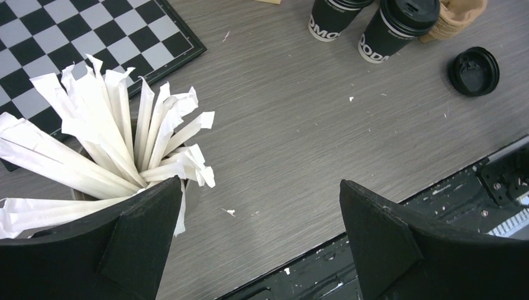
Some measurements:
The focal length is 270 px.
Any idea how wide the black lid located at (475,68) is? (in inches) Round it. 4 inches.
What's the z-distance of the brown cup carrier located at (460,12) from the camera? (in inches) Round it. 19 inches.
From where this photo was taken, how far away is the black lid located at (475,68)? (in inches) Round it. 20 inches.
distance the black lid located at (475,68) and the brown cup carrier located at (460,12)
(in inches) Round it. 4 inches.
